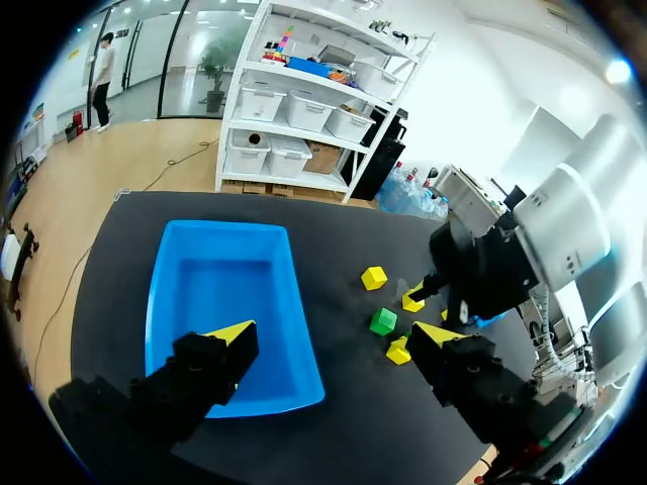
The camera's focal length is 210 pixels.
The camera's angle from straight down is 47°.
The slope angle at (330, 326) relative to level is 0°.
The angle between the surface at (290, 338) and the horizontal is 85°.
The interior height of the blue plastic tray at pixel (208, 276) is 68 mm.
